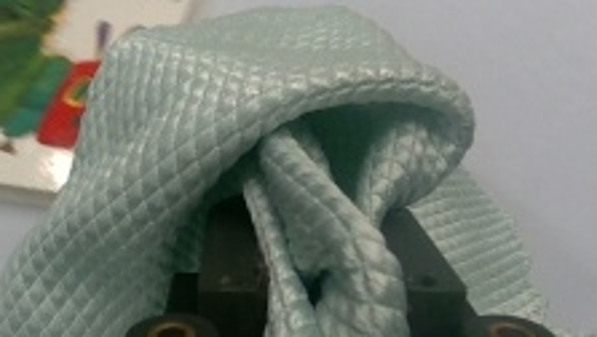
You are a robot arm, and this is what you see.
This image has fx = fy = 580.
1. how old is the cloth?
Can't tell from the photo.
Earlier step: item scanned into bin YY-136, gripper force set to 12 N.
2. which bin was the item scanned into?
It was scanned into bin YY-136.
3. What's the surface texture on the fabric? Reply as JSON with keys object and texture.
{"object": "fabric", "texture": "raised diamond grid, quilted look"}
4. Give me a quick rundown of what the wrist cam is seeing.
A pale mint-green cloth is bunched up in front of the camera, with a fold of it running down between the dark gripper fingers. Behind it at the upper left is part of what looks like a children's book with green and red artwork. The surface behind is plain and light-coloured.
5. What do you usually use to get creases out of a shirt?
An iron or a steamer.
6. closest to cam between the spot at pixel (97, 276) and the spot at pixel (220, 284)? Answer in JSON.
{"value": "spot at pixel (220, 284)"}
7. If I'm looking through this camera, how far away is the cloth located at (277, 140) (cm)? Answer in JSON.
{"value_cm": 8.9}
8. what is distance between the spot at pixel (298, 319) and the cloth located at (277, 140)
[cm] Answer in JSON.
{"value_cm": 2.8}
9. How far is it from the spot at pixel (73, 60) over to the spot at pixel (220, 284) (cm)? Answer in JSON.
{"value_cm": 18.0}
